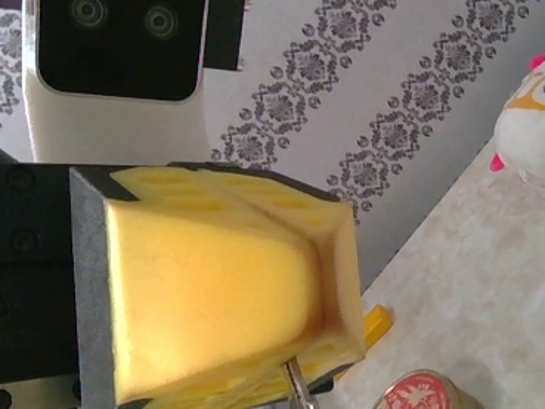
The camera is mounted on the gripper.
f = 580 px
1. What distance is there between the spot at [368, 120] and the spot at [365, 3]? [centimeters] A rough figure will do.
~13 cm
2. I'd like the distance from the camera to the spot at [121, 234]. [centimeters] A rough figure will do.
9 cm from the camera.
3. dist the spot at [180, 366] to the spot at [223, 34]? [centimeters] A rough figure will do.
Straight line: 11 cm.
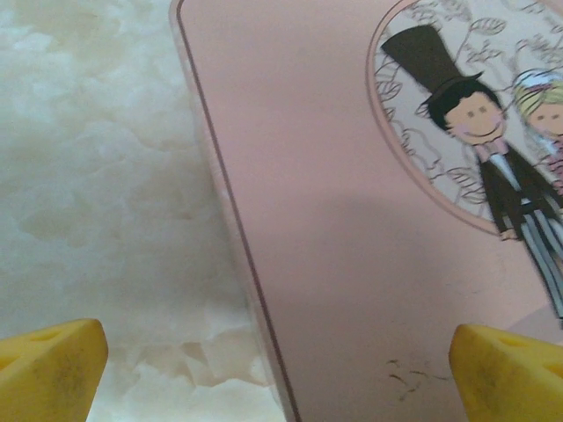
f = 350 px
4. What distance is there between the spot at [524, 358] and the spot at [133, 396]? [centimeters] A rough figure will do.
~16 cm
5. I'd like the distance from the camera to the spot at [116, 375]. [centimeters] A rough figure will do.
16 cm from the camera.
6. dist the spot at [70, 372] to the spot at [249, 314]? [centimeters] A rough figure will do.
Straight line: 11 cm.
